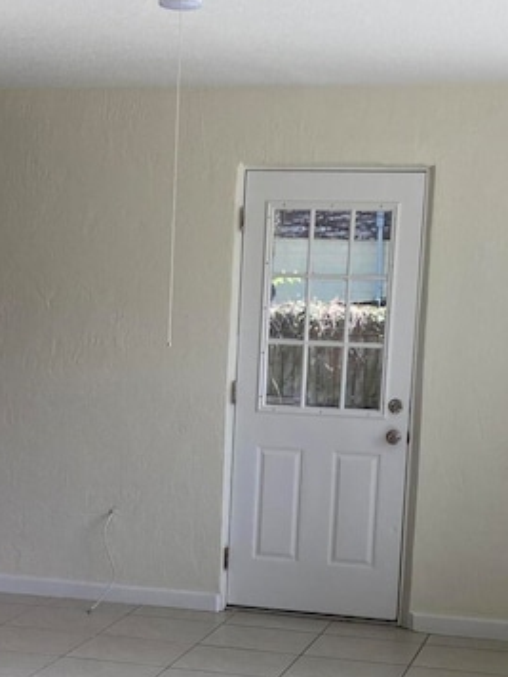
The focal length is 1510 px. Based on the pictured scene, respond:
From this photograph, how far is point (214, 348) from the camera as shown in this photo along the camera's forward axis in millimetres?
6877

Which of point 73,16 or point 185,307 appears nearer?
point 73,16

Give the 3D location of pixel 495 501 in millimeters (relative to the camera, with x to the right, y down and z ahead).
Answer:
(1040, 706, 6604)

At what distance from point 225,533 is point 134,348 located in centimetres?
95

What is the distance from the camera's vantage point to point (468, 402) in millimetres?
6624

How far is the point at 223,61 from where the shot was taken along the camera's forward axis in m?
6.04

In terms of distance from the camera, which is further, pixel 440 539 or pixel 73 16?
pixel 440 539

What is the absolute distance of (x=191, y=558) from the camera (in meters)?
6.94

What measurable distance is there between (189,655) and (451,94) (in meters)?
2.61

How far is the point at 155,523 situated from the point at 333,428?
0.94 m

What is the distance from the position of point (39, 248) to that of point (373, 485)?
6.20 feet

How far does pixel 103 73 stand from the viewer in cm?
646

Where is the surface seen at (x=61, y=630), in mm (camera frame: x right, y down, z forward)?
(-821, 1250, 6364)

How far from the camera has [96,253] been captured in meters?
6.98

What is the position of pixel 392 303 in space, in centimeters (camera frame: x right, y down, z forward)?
(60, -15, 677)

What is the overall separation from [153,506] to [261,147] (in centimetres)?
169

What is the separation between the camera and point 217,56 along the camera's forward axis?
5891 mm

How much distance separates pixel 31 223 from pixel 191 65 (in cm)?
128

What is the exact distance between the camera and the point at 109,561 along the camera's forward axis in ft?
23.0

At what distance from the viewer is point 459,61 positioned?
19.5 feet
